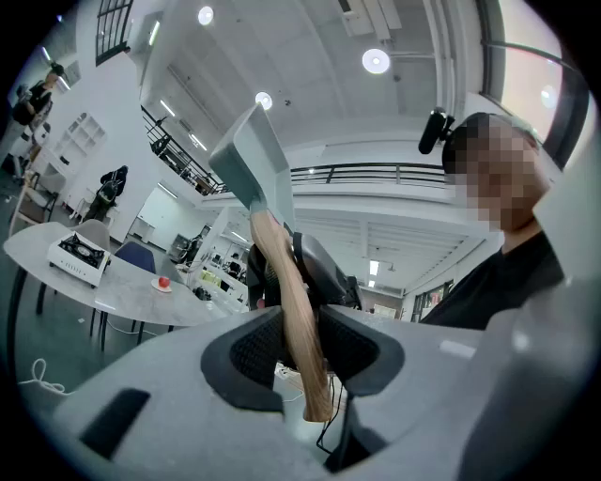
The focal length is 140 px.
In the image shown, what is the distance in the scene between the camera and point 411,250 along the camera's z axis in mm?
2339

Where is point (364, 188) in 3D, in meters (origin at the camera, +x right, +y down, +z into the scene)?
(0.831, -0.653, 1.698)

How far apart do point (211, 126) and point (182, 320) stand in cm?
708.3

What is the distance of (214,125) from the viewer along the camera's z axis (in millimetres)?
4330

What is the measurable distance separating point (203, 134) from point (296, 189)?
625.8cm

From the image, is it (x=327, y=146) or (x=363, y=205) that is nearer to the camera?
(x=363, y=205)

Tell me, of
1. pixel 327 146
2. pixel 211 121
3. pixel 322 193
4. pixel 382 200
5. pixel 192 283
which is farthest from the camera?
pixel 211 121

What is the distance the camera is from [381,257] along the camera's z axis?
3.01 metres

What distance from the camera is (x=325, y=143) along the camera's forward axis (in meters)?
3.29

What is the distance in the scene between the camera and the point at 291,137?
391.3cm

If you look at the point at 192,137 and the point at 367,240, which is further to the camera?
the point at 192,137

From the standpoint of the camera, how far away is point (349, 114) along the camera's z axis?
2.86 m

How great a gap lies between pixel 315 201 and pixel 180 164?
4809 mm

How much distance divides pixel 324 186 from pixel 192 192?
14.613 ft

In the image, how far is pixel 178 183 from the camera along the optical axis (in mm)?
3488

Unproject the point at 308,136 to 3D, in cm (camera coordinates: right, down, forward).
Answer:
(22.2, -295.2, 359.4)

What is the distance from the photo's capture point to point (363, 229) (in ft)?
6.74

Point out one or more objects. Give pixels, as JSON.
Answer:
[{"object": "portable stove", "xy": [80, 256]}, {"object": "table", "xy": [132, 292]}]
